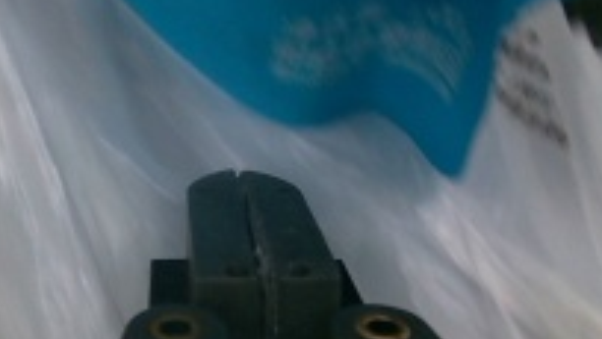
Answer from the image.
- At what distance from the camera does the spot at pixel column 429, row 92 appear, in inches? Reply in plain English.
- The spot at pixel column 429, row 92 has a depth from the camera of 4.6 in.
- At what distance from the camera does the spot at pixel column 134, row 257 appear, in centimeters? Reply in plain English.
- The estimated depth of the spot at pixel column 134, row 257 from the camera is 11.1 cm.
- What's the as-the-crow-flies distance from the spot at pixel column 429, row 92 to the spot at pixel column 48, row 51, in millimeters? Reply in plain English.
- The segment joining the spot at pixel column 429, row 92 and the spot at pixel column 48, row 51 has a length of 76 mm.
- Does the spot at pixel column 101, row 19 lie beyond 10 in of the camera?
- Nope.
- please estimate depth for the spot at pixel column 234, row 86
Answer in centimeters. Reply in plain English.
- The camera is separated from the spot at pixel column 234, row 86 by 10.7 cm.
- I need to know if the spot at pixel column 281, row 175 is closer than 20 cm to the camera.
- Yep.
